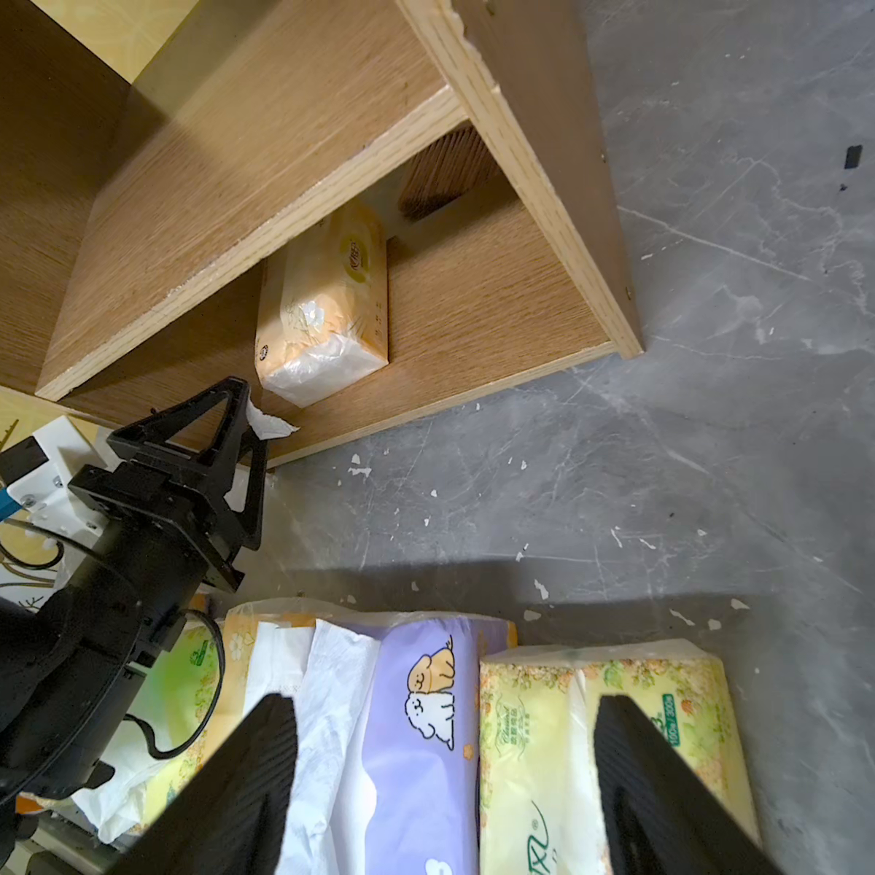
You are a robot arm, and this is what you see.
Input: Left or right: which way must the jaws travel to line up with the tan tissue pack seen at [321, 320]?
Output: left
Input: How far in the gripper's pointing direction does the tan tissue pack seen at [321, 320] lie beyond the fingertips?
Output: Still 25.7 cm.
